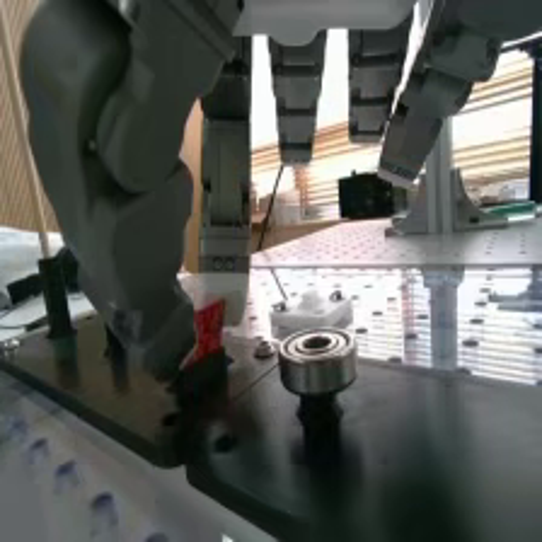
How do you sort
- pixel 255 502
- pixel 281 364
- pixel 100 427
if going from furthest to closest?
pixel 100 427 > pixel 281 364 > pixel 255 502

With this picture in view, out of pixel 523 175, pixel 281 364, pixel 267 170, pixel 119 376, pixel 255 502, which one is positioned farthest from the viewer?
pixel 267 170

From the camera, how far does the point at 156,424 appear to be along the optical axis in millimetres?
112

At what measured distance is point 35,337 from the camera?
0.231 m

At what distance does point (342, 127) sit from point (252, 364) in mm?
2891

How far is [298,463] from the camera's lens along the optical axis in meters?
0.085

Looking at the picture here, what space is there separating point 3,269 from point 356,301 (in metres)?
0.961

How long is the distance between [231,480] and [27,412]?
0.400 ft

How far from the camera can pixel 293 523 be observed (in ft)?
0.233

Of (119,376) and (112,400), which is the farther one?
(119,376)

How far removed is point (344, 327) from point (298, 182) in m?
3.085

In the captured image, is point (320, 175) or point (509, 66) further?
point (320, 175)

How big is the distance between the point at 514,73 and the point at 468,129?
332mm

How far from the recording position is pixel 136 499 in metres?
0.092

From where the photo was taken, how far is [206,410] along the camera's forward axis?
11.5 cm

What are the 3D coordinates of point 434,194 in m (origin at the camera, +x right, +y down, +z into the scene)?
(0.213, -0.076, 0.439)

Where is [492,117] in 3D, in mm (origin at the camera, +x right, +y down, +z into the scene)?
(1444, -764, 2178)

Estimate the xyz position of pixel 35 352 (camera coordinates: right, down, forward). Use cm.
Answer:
(-14.7, 3.8, 20.2)

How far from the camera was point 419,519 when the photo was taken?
6.6cm

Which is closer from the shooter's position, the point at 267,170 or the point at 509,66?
the point at 509,66

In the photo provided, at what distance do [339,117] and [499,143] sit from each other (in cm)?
123.2

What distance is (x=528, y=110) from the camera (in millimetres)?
2042

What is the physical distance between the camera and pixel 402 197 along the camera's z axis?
8.010ft
